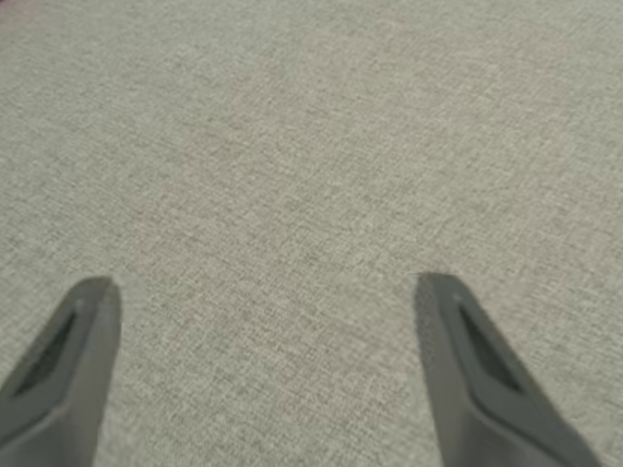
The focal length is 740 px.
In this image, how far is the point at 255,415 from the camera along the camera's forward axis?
18.9cm

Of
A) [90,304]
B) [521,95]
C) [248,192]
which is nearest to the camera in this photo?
[90,304]

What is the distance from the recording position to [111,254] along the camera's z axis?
0.232 metres

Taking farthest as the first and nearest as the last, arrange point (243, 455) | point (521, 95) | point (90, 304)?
point (521, 95)
point (243, 455)
point (90, 304)

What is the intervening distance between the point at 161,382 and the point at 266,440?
0.034 m

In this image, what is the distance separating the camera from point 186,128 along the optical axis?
0.277 m

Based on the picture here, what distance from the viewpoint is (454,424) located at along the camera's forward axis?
8.9cm

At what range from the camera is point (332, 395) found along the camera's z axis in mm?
191

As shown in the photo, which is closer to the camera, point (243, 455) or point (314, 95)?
point (243, 455)

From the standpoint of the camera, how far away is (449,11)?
0.339 meters

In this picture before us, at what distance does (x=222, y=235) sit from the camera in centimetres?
23.5

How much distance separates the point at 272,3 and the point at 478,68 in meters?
0.107

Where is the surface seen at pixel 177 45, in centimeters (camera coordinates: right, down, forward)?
(-5.9, -8.3, 32.3)

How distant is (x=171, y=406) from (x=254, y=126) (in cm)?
11.9

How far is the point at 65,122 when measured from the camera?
285 millimetres

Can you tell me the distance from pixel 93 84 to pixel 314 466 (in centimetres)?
19.6

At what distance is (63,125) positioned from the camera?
11.17 inches

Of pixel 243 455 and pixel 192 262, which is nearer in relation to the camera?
pixel 243 455

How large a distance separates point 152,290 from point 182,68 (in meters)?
0.124

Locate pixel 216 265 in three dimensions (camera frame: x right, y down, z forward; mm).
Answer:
(-29, 10, 225)

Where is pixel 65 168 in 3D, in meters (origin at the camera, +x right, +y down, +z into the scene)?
(-0.090, -0.024, 0.264)

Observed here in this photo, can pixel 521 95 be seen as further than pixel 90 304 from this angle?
Yes

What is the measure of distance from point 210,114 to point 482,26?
0.420 ft
